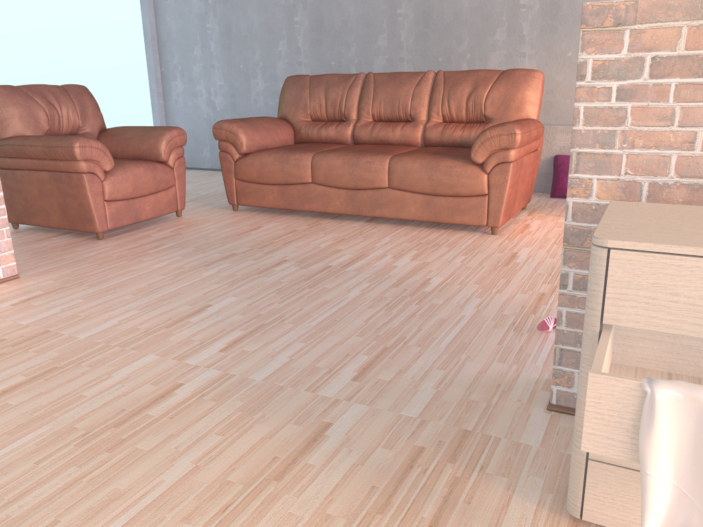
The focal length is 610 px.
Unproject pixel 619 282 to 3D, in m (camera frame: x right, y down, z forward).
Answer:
(0.48, 0.03, 1.09)

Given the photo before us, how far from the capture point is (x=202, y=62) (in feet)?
20.8

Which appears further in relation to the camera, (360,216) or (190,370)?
(360,216)

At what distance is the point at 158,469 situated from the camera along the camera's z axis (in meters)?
1.48

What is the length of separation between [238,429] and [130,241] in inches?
91.8

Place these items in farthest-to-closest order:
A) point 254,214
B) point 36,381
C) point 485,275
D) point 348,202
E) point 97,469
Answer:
point 254,214 → point 348,202 → point 485,275 → point 36,381 → point 97,469

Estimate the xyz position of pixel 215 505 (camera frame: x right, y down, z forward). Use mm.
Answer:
(-301, 535, 1345)

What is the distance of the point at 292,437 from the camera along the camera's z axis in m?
1.60

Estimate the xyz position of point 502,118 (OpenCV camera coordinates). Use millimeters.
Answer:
(1010, -973, 4082)

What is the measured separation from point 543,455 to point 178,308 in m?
1.61

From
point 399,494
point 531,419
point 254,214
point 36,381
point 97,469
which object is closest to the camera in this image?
point 399,494

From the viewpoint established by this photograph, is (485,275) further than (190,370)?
Yes

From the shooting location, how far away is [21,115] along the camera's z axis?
3.84 metres

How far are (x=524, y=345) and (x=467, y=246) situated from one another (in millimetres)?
1346

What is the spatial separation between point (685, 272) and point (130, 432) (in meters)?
1.38

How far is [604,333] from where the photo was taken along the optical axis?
1128mm

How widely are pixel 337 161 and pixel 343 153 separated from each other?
0.08 m

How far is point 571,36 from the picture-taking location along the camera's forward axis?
4715 millimetres

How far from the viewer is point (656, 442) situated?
0.91 meters

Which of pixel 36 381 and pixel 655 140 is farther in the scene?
pixel 36 381

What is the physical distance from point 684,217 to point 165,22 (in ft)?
20.7

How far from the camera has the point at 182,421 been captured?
66.3 inches

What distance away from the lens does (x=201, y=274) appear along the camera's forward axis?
3.00m
